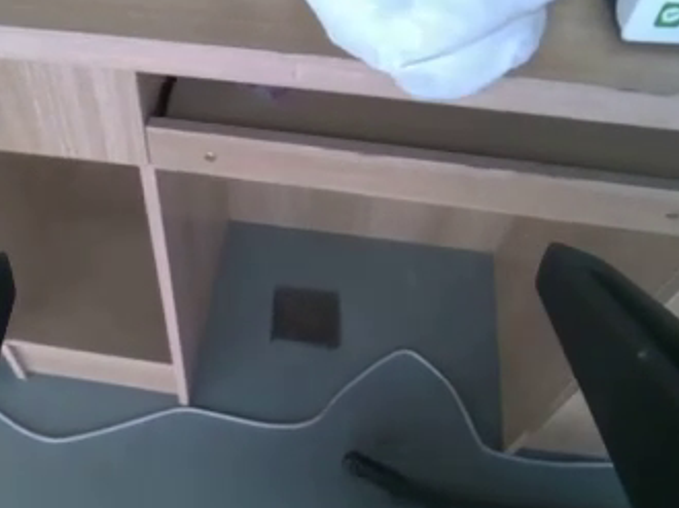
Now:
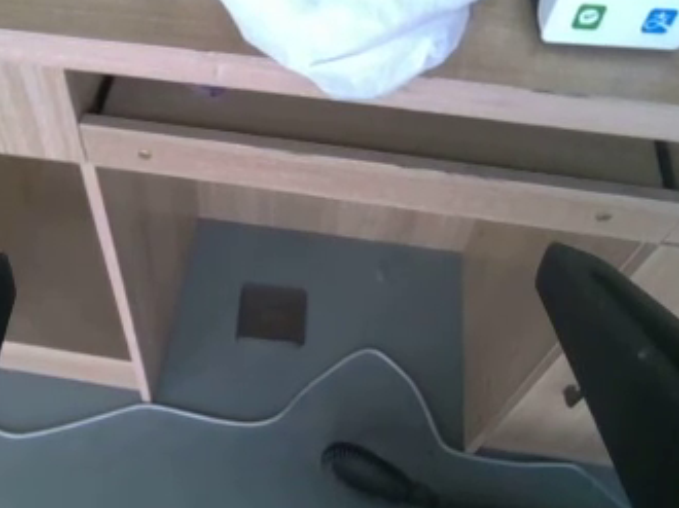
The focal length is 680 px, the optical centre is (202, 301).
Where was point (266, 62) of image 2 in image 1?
[349, 64]
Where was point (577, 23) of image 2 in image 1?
[659, 21]
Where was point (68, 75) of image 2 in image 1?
[140, 77]
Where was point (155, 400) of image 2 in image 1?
[192, 403]
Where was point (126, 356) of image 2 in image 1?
[167, 360]
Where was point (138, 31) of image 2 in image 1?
[216, 34]
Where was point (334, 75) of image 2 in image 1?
[424, 75]
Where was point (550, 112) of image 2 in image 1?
[632, 110]
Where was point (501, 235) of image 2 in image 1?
[540, 235]
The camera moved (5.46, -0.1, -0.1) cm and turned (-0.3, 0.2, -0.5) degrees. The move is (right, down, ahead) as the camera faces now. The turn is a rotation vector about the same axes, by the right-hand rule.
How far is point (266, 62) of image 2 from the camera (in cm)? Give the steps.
Match in image 1: (349, 64)
Lens distortion: small
Corrected for the turn = (349, 64) rotated by (0.3, -0.2, 0.5) degrees = (349, 61)
Disparity in x = 349 - 266 = 83 px
Pixels from centre = 349 - 202 = 147 px
Depth = (focal length * move right - pixels from centre * move ahead) / disparity = (680 * 5.46 - 147 * (-0.1)) / 83 = (3712.8 - (-14.7)) / 83 = 3727.5 / 83 = 44.9 cm
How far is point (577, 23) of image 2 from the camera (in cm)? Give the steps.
Match in image 1: (659, 21)
Lens distortion: too large to triangulate
Depth by eye: about 44.4 cm
